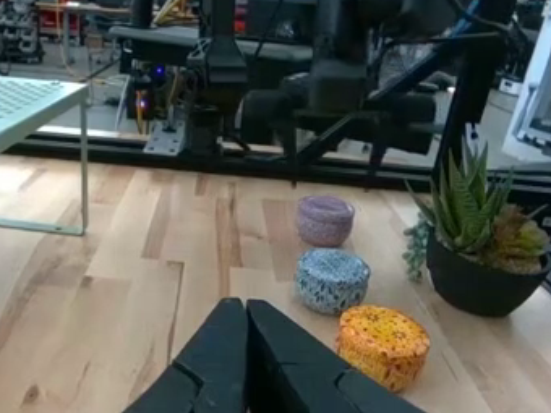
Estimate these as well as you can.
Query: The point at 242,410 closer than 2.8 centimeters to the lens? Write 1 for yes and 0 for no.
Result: 0
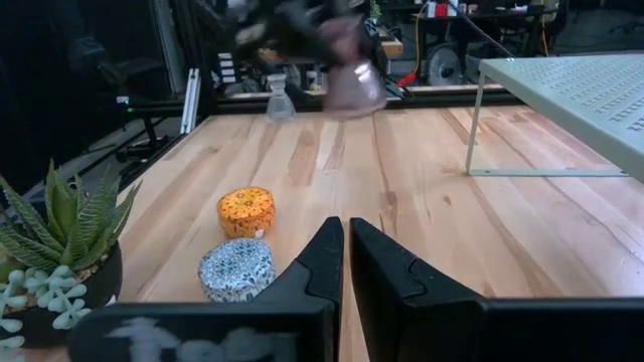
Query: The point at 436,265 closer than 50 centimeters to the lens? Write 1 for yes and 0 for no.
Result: 1
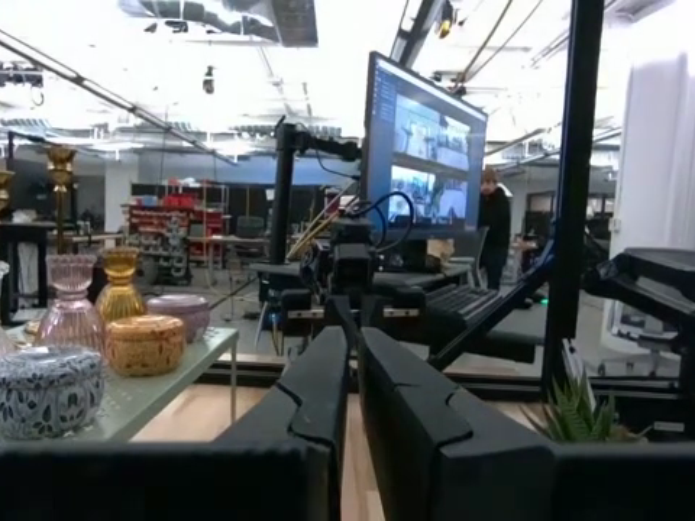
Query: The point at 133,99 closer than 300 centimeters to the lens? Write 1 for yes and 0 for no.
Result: 0
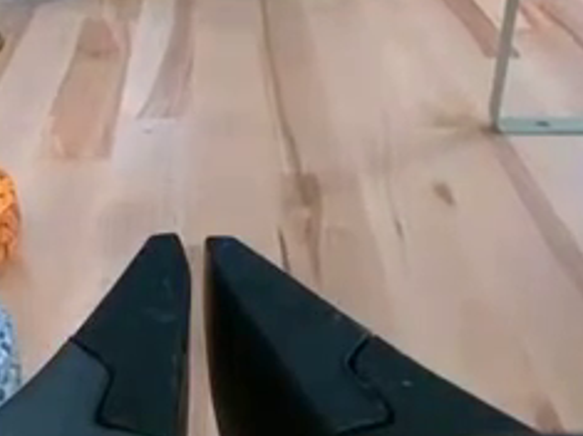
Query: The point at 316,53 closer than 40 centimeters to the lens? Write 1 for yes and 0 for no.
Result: 0
